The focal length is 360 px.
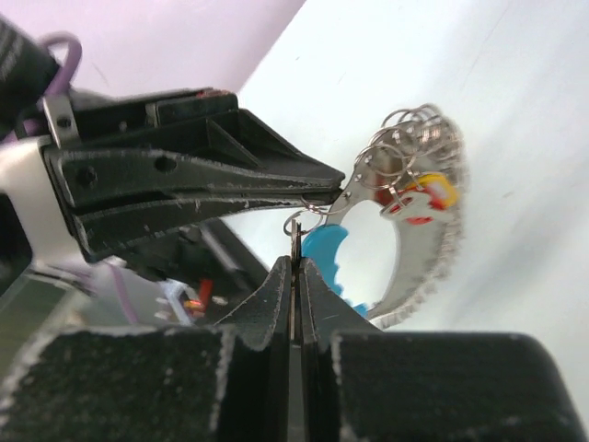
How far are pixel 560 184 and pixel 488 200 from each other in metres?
0.066

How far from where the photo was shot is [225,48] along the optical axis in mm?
757

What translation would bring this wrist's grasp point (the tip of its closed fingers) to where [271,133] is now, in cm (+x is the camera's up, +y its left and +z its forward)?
(6.5, 1.3, 4.5)

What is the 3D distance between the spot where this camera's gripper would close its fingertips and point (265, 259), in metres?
0.397

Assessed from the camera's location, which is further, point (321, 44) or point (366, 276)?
point (321, 44)

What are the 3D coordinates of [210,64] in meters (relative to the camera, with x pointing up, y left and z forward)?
(0.334, 0.187, 0.754)

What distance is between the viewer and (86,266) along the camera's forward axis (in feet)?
2.673

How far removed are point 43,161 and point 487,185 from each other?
40.0cm

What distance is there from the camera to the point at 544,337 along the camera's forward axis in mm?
316

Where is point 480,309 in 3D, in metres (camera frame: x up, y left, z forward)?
(-0.085, -0.180, 0.353)

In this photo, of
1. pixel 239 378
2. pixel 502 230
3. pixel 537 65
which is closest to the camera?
pixel 239 378

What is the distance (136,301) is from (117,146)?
1.972 feet

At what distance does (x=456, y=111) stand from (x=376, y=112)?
0.378ft

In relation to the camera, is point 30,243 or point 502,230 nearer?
point 30,243

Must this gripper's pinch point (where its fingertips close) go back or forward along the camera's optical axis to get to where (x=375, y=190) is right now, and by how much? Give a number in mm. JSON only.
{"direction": "forward", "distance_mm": 27}

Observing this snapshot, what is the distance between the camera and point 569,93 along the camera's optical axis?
1.260ft

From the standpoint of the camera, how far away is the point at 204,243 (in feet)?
2.006

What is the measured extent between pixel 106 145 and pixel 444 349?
169 mm

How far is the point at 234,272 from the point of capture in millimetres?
559

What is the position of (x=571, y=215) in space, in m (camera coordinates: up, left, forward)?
(0.008, -0.261, 0.339)

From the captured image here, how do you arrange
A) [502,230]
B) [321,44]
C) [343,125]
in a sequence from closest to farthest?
1. [502,230]
2. [343,125]
3. [321,44]

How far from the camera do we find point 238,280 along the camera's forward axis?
0.548 metres

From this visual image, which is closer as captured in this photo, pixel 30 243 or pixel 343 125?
pixel 30 243

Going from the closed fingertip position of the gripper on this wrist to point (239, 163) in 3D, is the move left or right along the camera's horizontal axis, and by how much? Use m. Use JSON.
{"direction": "left", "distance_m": 0.028}

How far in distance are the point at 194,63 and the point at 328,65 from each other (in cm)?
29.0

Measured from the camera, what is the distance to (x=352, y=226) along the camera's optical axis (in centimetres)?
47.5

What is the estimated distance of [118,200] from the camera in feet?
0.560
